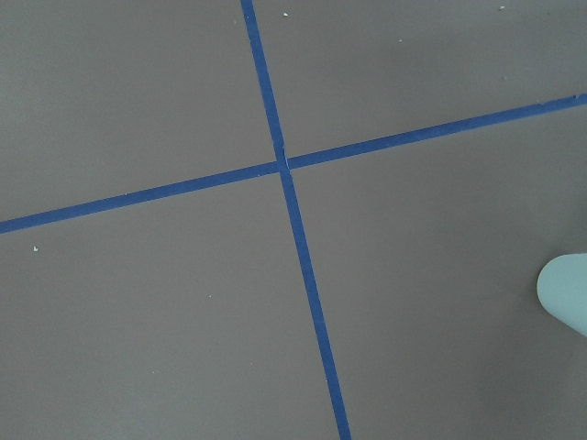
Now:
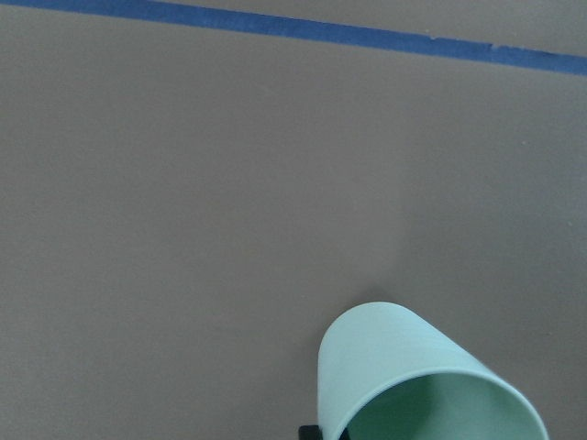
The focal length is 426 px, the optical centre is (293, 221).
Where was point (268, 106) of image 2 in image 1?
[467, 170]
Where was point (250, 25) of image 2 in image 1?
[444, 131]
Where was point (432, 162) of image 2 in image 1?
[564, 170]
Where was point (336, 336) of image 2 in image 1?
[551, 279]
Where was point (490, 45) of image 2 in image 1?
[574, 96]
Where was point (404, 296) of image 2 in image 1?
[573, 247]
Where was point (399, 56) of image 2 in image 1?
[527, 119]
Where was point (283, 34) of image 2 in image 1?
[463, 129]
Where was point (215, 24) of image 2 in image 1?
[425, 137]
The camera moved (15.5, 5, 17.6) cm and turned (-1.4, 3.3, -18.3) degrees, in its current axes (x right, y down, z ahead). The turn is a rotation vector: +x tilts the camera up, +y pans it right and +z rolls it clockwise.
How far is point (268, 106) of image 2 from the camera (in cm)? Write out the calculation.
In image 1: (467, 170)
Lens distortion: small
With the camera's turn undone = (467, 170) rotated by (1.4, -3.3, 18.3) degrees = (448, 213)
Disparity in x = 448 - 268 = 180 px
Pixels from centre = 448 - 293 = 155 px
Depth = (focal length * move right - pixels from centre * move ahead) / disparity = (426 * 15.5 - 155 * 17.6) / 180 = (6603 - 2728) / 180 = 3875 / 180 = 21.5 cm
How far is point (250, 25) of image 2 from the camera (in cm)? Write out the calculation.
In image 1: (444, 131)
Lens distortion: small
With the camera's turn undone = (444, 131) rotated by (1.4, -3.3, 18.3) degrees = (440, 170)
Disparity in x = 440 - 250 = 190 px
Pixels from centre = 440 - 293 = 147 px
Depth = (focal length * move right - pixels from centre * move ahead) / disparity = (426 * 15.5 - 147 * 17.6) / 190 = (6603 - 2587.2) / 190 = 4015.8 / 190 = 21.1 cm
